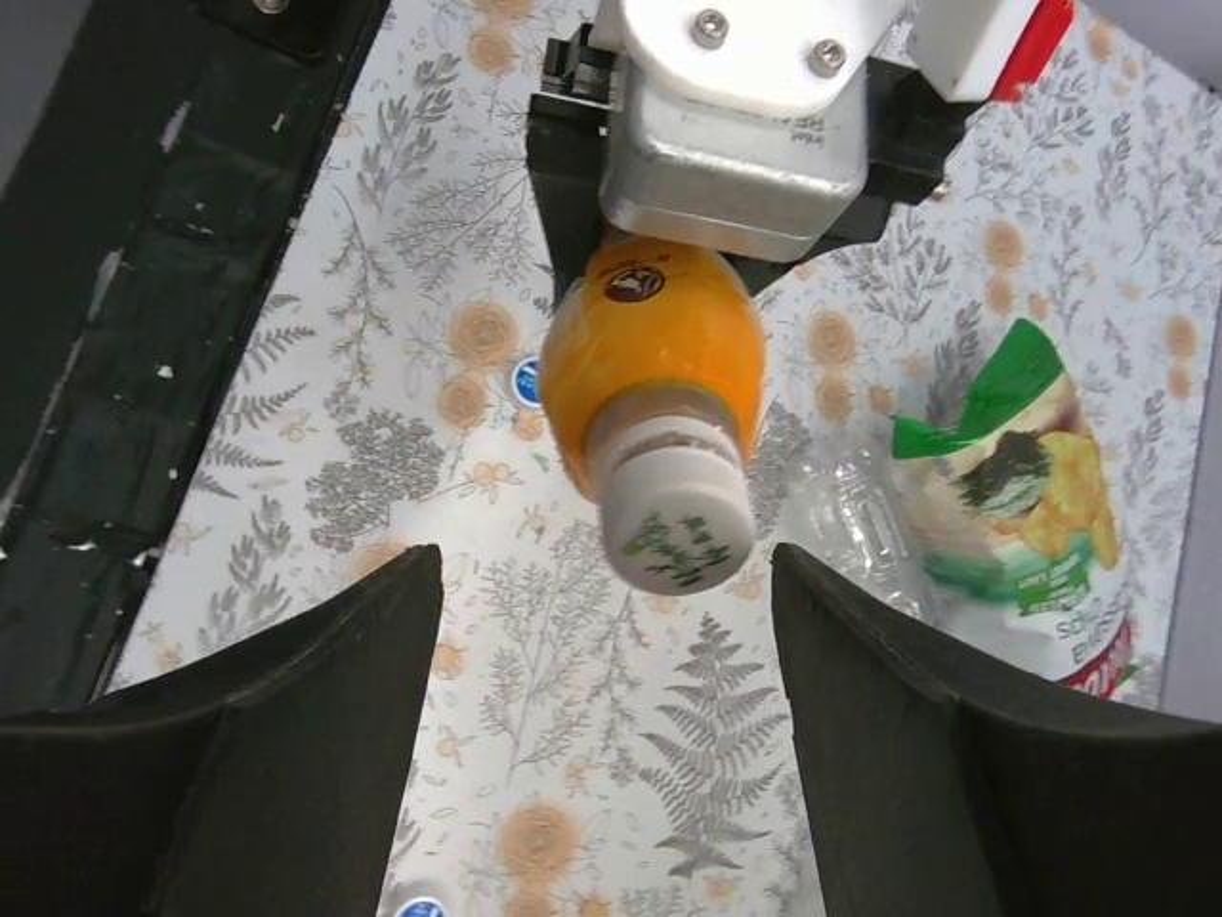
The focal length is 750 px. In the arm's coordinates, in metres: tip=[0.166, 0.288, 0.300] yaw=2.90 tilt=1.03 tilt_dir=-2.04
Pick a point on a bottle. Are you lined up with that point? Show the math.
Bottle: pixel (652, 362)
Going straight down, the gripper lands at: (604, 563)
Gap right in the image ~ 0.012 m
Gap up in the image ~ 0.043 m
Image right, in the arm's axes = (cos(yaw), sin(yaw)) = (cos(2.90), sin(2.90)) = (-0.971, 0.239)
Image up, in the arm's axes = (-sin(yaw), cos(yaw)) = (-0.239, -0.971)
Move = gap right * image right + gap up * image up = 0.012 * (-0.971, 0.239) + 0.043 * (-0.239, -0.971) = (-0.022, -0.039) m
Target = tip + move = (0.166, 0.288) + (-0.022, -0.039) = (0.144, 0.249) m
Length of the move = sqrt((-0.022)**2 + (-0.039)**2) = 0.045 m
Lined up (within 0.02 m)? 0.045 >= 0.02, so no
